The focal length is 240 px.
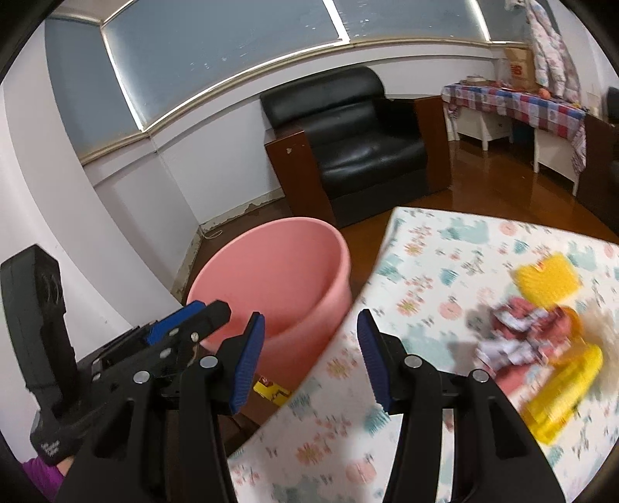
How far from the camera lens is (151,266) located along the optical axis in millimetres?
1105

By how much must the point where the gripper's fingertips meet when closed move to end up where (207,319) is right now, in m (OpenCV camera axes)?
(-0.070, 0.006, 0.014)

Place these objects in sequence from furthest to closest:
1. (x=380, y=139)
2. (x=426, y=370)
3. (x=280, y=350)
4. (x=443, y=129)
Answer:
(x=380, y=139)
(x=443, y=129)
(x=280, y=350)
(x=426, y=370)

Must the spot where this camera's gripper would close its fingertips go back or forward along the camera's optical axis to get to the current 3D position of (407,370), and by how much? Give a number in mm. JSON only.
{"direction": "back", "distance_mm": 59}

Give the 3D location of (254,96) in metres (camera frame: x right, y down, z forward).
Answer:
(-0.384, -1.085, 1.333)

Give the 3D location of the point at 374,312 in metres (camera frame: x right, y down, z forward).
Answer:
(0.064, 0.057, 0.229)

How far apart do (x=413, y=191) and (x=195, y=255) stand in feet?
4.862

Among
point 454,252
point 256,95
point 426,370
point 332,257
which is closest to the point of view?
point 426,370

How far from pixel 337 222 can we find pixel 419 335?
3.321 ft

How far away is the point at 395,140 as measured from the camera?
41.51 inches

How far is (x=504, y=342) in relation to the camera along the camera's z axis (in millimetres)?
125

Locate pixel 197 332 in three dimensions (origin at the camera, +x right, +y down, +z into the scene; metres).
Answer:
(-0.072, 0.049, 0.134)

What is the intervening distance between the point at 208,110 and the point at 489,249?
67.54 inches

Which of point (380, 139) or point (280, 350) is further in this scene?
point (380, 139)

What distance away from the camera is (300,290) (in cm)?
43.5

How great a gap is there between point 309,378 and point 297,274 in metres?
0.233

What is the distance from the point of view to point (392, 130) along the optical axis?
119.0 centimetres

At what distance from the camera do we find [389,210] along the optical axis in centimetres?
118.9

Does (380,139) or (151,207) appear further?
(151,207)

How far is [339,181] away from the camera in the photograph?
102.0 centimetres

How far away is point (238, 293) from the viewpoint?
1.249 feet

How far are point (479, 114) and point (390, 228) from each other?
184.5 cm

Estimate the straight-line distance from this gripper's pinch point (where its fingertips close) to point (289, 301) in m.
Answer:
0.324

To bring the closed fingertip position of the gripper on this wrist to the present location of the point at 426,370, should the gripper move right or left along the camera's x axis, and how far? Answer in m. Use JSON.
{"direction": "right", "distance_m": 0.039}

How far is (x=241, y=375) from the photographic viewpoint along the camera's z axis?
0.078m

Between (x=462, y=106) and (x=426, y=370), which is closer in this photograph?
(x=426, y=370)

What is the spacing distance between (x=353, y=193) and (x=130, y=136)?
1.432m
